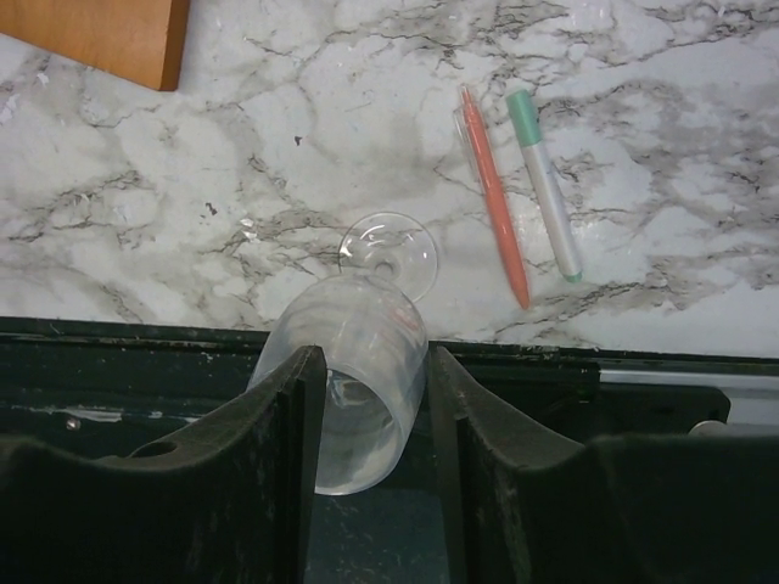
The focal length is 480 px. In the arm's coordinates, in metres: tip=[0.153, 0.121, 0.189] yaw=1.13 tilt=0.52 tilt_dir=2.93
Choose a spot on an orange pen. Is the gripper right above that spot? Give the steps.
Orange pen: at (471, 130)
Where the gripper would land: (420, 228)
Error right in the picture ≈ 0.031 m
Error up in the picture ≈ 0.060 m
Picture right, in the arm's axes = (cos(yaw), sin(yaw)) = (cos(1.13), sin(1.13)) = (0.427, 0.904)
Picture up, in the arm's axes = (-sin(yaw), cos(yaw)) = (-0.904, 0.427)
Move = error right × picture right + error up × picture up = 0.031 × (0.427, 0.904) + 0.060 × (-0.904, 0.427) = (-0.041, 0.054) m
Target = tip + move = (0.153, 0.121) + (-0.041, 0.054) = (0.112, 0.175) m
Length of the move = √((-0.041)² + 0.054²) = 0.068 m
Lined up (within 0.02 m)? 0.068 ≥ 0.02, so no
